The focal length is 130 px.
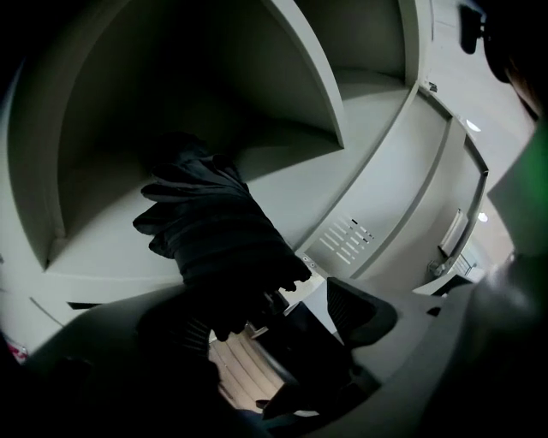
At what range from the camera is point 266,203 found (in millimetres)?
270

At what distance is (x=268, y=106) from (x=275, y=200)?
9.07 inches

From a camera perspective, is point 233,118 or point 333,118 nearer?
point 333,118

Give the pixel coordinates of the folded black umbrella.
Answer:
[214, 231]

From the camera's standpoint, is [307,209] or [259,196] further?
[259,196]

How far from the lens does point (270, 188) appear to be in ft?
0.89

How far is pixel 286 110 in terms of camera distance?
0.22 meters

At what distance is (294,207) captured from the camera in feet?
0.76

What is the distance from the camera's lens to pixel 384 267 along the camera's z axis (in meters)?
0.16

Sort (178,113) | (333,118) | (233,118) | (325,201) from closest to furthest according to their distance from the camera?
(333,118) → (325,201) → (178,113) → (233,118)

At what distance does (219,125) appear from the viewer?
324mm

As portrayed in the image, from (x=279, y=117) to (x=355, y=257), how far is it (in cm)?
35.5

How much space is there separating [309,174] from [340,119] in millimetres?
104

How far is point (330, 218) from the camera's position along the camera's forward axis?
0.628 ft

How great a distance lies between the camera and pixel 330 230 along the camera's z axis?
194 mm

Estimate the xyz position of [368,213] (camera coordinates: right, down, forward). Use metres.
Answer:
(0.144, -0.008, 0.172)

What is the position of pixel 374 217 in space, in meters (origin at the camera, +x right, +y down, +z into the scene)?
(0.153, -0.002, 0.169)

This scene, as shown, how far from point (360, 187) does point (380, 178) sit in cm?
3.7
